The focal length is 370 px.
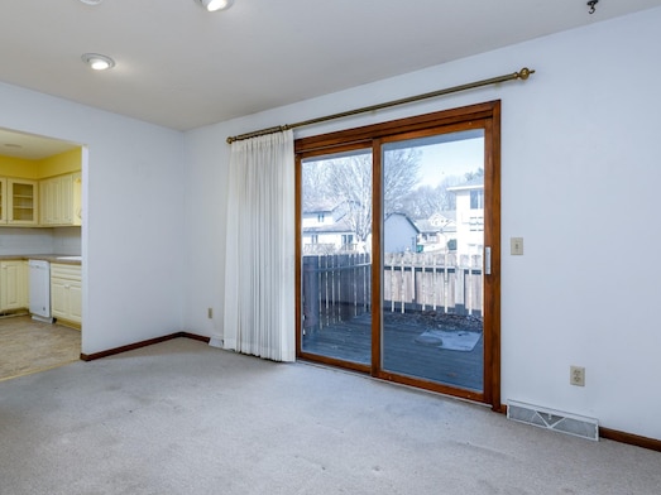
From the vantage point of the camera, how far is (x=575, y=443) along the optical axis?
2317 mm

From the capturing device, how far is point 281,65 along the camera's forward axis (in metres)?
2.79

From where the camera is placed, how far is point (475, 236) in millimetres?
2870

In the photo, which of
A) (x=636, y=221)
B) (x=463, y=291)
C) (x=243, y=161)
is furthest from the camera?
(x=243, y=161)

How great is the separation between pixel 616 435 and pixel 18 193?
7803mm

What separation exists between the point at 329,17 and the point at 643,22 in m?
1.83

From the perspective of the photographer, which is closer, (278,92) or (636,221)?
(636,221)

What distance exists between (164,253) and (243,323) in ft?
4.59

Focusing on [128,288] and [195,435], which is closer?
[195,435]

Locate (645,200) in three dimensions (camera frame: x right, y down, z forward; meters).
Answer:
(1.82, -0.28, 2.31)

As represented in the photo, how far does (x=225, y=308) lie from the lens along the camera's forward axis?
3.96 metres

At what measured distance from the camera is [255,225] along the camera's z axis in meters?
3.75

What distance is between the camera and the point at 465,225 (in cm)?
291

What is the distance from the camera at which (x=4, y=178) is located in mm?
5483

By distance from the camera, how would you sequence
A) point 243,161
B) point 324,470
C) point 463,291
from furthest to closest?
1. point 243,161
2. point 463,291
3. point 324,470

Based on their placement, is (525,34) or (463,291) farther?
(463,291)

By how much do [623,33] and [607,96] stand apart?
1.20ft

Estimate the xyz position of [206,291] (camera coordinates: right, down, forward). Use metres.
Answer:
(-1.48, 0.52, 4.34)

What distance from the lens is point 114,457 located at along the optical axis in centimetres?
197

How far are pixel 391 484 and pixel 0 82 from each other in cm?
409

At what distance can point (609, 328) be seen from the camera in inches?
94.8

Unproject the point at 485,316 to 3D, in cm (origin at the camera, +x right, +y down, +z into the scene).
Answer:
(110, 49, 278)

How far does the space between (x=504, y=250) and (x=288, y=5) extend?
2101mm
